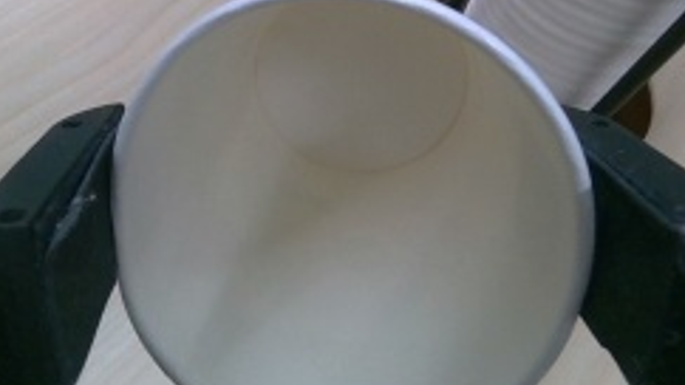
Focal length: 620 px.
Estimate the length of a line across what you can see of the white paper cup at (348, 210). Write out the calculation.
Physical size ≈ 6.4 cm
Edge pixels: (114, 210), (590, 210)
Size in pixels = 590 - 114 = 476 px
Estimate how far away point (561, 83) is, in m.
0.223
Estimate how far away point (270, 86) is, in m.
0.137
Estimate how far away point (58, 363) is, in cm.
7.1
